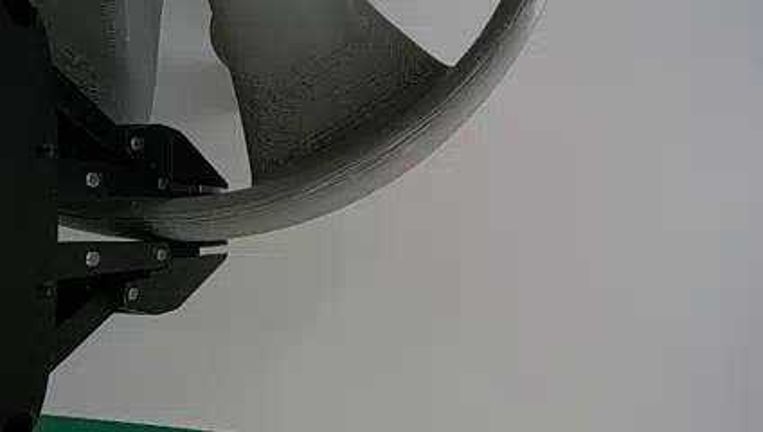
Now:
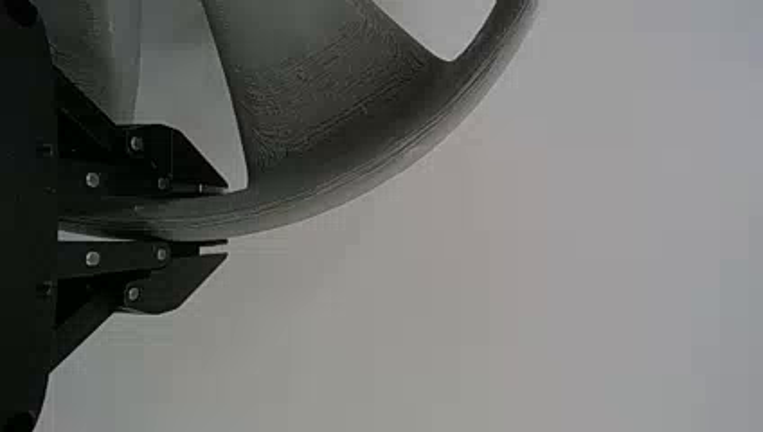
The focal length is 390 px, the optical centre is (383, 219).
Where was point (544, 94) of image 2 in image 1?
[506, 158]
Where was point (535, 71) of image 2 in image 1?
[499, 140]
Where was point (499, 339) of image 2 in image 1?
[468, 350]
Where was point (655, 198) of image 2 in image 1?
[596, 241]
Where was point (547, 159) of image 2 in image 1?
[508, 207]
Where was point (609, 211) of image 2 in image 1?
[558, 250]
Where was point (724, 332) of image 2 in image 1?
[655, 352]
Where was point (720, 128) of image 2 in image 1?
[647, 187]
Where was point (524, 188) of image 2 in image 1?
[490, 229]
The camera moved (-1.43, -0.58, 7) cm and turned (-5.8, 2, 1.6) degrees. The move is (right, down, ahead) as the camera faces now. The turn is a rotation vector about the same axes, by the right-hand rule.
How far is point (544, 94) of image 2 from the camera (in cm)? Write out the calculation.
Same point in image 1: (506, 158)
Lens distortion: small
With the camera's turn undone = (506, 158) rotated by (5.8, -2, -1.6) degrees = (491, 114)
Shift in x = 491 - 544 = -53 px
Pixels from centre = 491 - 383 = 108 px
Depth = (focal length * move right - pixels from centre * move ahead) / shift = (390 * (-1.43) - 108 * 7) / (-53) = (-557.7 - 756) / (-53) = -1313.7 / (-53) = 24.8 cm
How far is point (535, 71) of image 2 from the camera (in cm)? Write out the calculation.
Same point in image 1: (499, 140)
Lens distortion: small
With the camera's turn undone = (499, 140) rotated by (5.8, -2, -1.6) degrees = (484, 96)
Shift in x = 484 - 535 = -51 px
Pixels from centre = 484 - 383 = 101 px
Depth = (focal length * move right - pixels from centre * move ahead) / shift = (390 * (-1.43) - 101 * 7) / (-51) = (-557.7 - 707) / (-51) = -1264.7 / (-51) = 24.8 cm
